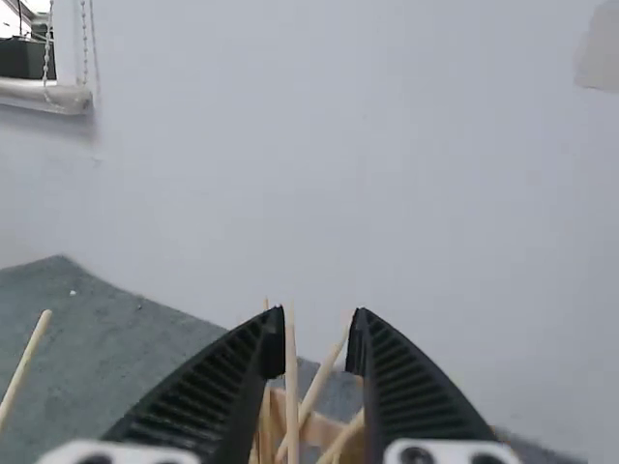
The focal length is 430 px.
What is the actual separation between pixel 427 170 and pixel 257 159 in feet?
0.614

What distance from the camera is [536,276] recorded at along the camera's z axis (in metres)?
0.406

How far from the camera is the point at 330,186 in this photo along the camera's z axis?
463mm

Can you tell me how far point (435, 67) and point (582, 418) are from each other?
1.200 ft

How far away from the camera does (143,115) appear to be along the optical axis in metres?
0.525

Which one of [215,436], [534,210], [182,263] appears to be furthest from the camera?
[182,263]

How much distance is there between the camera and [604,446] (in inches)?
16.75

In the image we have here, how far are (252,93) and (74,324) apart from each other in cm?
34.3

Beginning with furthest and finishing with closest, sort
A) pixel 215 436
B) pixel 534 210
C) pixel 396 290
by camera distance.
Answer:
pixel 396 290, pixel 534 210, pixel 215 436

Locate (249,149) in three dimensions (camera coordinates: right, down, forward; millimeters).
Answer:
(-78, -93, 485)

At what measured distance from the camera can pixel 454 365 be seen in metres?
0.468

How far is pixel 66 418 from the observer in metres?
0.394

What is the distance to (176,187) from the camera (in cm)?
54.2

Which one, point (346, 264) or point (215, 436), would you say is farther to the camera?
point (346, 264)

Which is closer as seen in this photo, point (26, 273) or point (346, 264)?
point (346, 264)

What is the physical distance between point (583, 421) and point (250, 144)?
0.443 meters

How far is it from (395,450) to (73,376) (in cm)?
46.6

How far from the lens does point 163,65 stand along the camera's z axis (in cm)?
49.2

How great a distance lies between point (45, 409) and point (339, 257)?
0.317 m

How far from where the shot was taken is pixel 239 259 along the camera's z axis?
54.1 cm

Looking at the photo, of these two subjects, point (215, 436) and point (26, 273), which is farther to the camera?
point (26, 273)

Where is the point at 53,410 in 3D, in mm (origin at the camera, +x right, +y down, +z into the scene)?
(-244, 164, 401)

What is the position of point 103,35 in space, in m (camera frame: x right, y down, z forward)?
(-0.253, -0.231, 0.511)
